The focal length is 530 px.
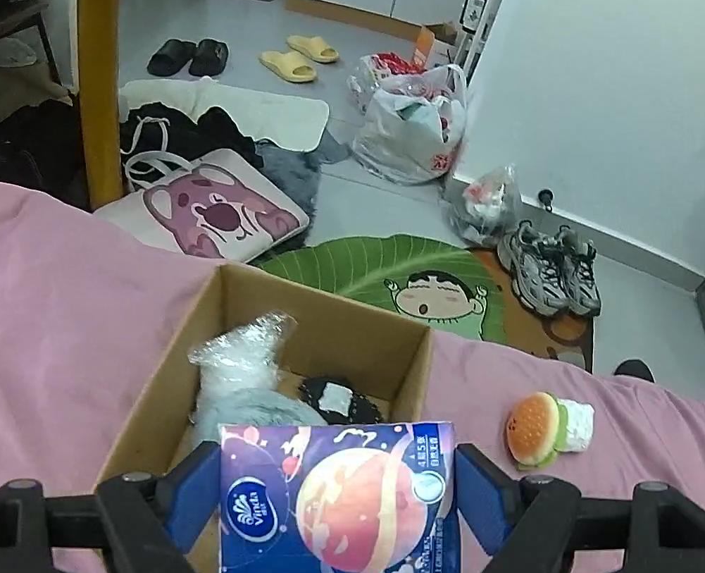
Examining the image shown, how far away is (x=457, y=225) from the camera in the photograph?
50.51 inches

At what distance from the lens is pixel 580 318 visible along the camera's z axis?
3.857 feet

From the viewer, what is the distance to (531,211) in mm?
1284

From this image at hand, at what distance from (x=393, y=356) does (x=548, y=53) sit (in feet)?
3.418

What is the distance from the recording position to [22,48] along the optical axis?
1098 millimetres

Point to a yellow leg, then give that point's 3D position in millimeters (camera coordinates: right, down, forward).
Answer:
[99,63], at (-417, -382, 749)

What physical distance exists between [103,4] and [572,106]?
1043mm

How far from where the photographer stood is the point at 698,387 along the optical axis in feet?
3.770

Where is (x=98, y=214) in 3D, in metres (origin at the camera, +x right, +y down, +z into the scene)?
(-0.486, -0.146, 0.923)

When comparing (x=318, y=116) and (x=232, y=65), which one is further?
(x=232, y=65)

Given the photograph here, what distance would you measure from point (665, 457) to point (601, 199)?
3.505 feet

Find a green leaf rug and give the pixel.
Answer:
(388,268)

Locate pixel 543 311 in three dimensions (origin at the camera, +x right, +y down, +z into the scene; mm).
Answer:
(429, 52, 1126)

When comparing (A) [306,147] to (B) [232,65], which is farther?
(B) [232,65]

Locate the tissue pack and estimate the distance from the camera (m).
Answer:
[339,507], 0.122 m

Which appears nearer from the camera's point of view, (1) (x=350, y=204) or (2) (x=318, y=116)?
(1) (x=350, y=204)

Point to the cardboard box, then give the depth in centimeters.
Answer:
(416,366), 32.8 centimeters

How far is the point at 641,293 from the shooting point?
132.6 centimetres

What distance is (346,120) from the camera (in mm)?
1521

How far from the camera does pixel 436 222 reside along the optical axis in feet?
4.251

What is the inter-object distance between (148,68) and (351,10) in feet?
3.357
